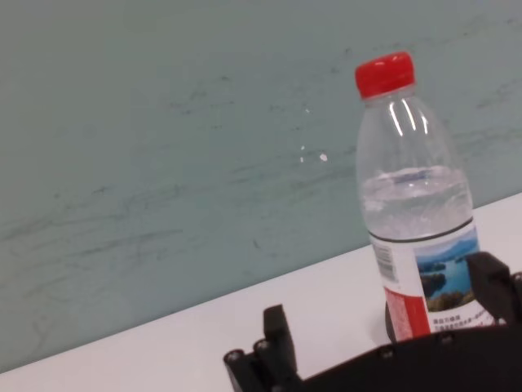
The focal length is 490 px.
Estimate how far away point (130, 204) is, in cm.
54.2
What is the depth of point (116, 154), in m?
0.528
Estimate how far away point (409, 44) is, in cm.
57.2
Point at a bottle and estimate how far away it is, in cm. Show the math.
Position in the image: (412, 183)
Opposite edges: (360, 204), (467, 183)
Span in the image = √((467 - 360)² + (204 - 183)²) = 109 px
Real span ≈ 6.2 cm
Depth = focal length · real span / span in the image = 490 · 6.2 / 109 = 27.9 cm
